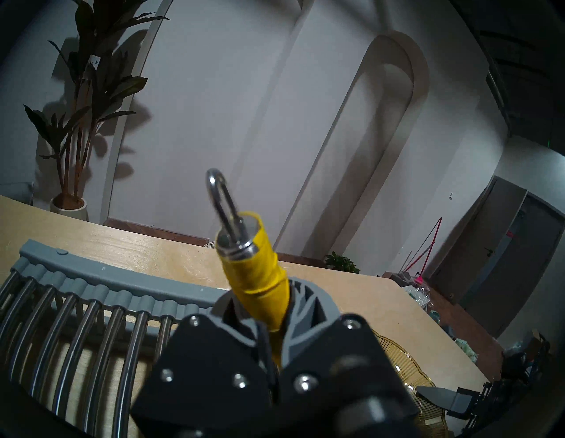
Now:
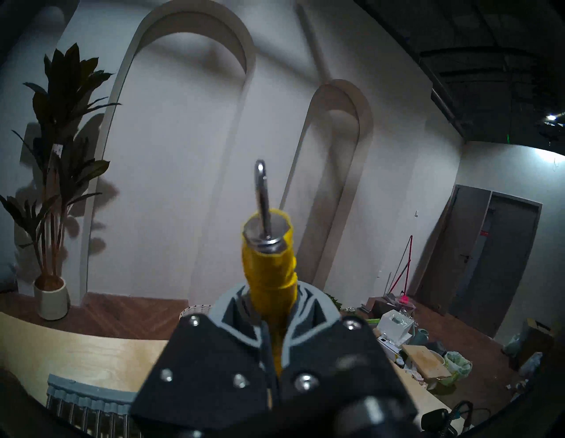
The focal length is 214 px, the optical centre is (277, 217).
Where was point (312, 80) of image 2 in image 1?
[371, 26]
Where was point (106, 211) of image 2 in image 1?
[137, 136]
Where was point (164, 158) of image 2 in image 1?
[202, 87]
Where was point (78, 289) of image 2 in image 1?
[99, 213]
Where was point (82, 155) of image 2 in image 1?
[119, 71]
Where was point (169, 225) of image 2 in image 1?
[200, 160]
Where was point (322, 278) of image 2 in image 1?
[344, 243]
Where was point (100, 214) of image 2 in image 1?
[130, 137]
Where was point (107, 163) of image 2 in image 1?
[144, 79]
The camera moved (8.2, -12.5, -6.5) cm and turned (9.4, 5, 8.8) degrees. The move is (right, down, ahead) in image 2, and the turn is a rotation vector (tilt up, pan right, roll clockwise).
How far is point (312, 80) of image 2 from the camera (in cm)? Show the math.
Same point in image 1: (371, 26)
Lens distortion: too large to triangulate
Estimated depth ≈ 160.6 cm
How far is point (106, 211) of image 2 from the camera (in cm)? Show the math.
Same point in image 1: (137, 136)
Lens distortion: too large to triangulate
Estimated depth ≈ 135.7 cm
